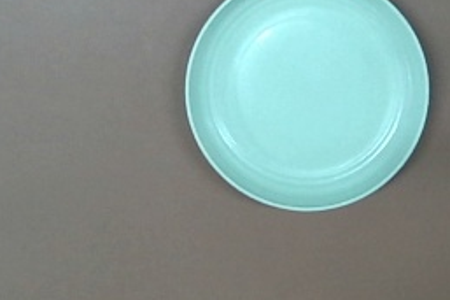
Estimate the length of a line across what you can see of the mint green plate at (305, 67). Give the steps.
Physical size ≈ 19.8 cm
Edges: (186, 90), (428, 90)
Size in the image = 428 − 186 = 242 px
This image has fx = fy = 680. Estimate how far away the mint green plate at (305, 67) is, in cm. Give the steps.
Distance from the camera = focal length × physical size ÷ size in the image = 680 × 19.8 ÷ 242 = 55.6 cm
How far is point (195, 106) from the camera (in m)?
0.567
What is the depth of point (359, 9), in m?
0.557
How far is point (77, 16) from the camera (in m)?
0.582
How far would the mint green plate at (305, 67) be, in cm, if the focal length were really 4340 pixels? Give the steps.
Distance from the camera = focal length × physical size ÷ size in the image = 4340 × 19.8 ÷ 242 = 355.1 cm
